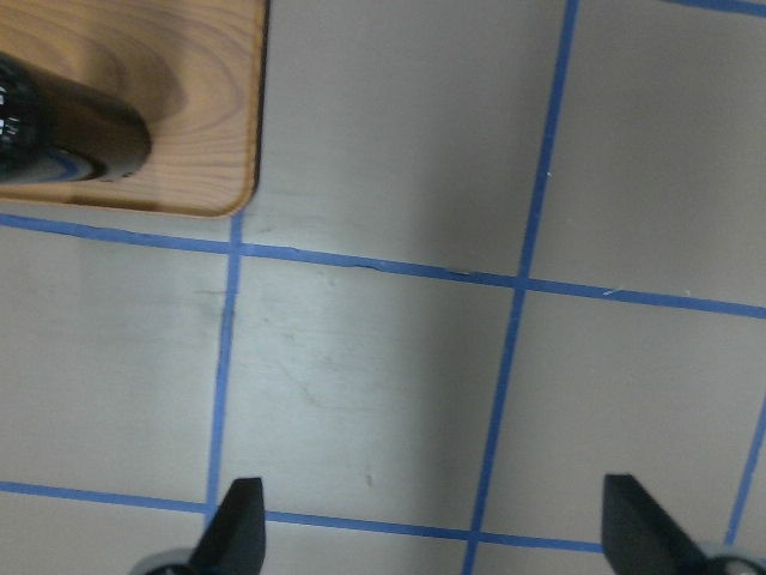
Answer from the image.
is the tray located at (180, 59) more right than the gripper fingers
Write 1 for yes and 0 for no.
0
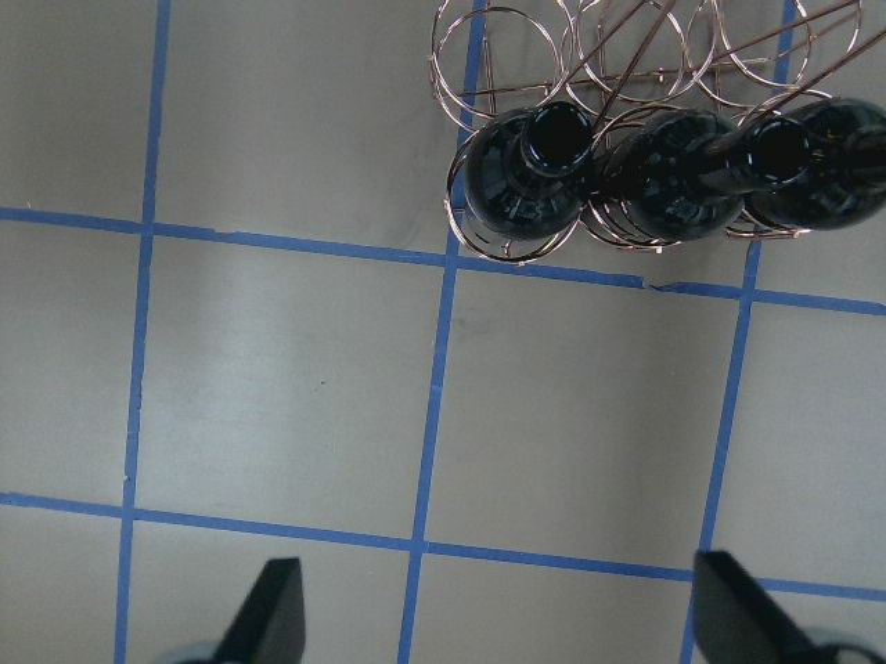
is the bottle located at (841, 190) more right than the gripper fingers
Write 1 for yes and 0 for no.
1
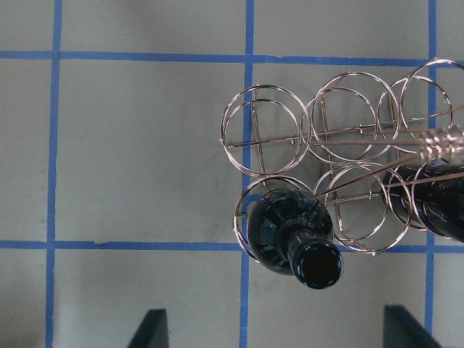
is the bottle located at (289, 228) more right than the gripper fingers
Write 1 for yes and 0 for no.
1
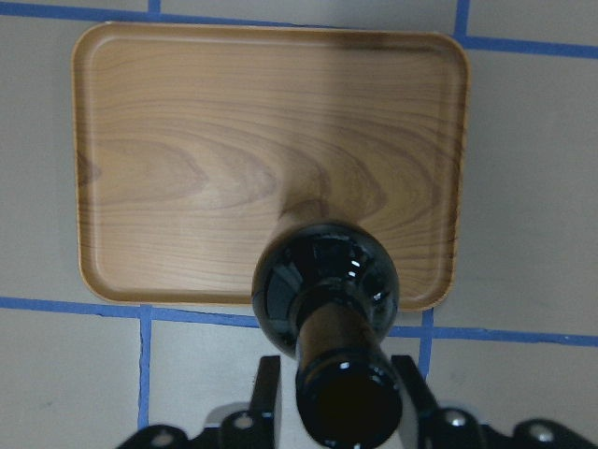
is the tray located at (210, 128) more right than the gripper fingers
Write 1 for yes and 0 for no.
0
